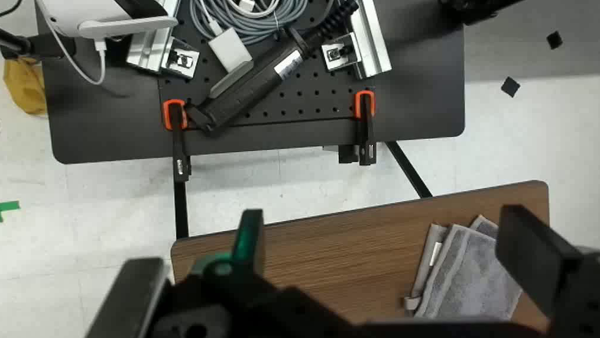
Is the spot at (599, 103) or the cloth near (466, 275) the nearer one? The cloth near (466, 275) is nearer the lens.
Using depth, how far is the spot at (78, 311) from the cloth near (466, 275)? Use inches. approx 39.4 in
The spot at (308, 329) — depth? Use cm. 8.4 cm, roughly.
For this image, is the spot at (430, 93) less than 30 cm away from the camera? No
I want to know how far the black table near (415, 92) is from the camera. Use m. 0.665 m, roughly.
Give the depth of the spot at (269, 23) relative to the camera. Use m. Roughly 0.575 m.
